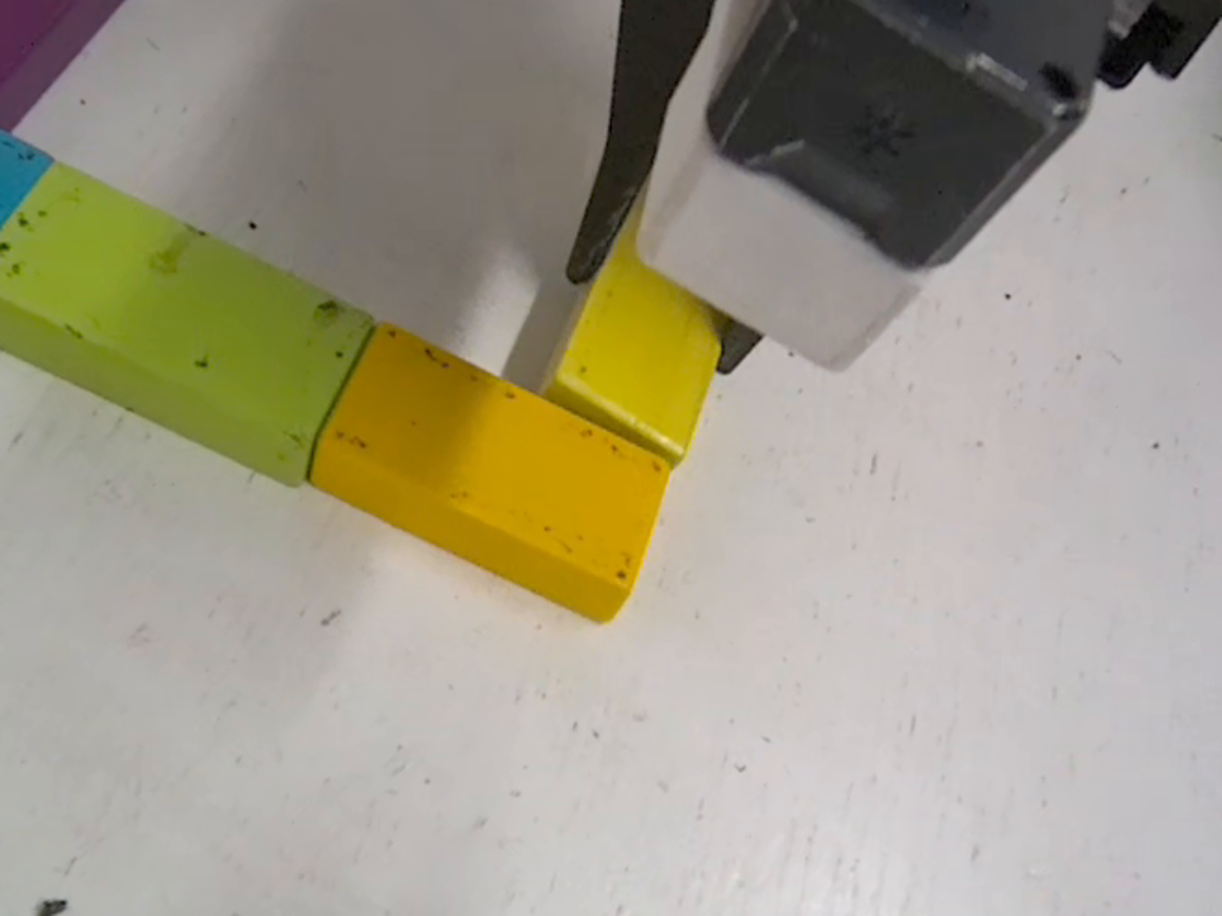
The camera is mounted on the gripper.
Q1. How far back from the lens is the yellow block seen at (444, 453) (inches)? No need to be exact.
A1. Roughly 9 inches from the viewpoint.

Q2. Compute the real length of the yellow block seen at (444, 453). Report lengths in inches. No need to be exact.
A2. Maybe 2 inches.

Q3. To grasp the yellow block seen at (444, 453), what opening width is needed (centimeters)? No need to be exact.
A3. About 3 centimeters, judging by the image.

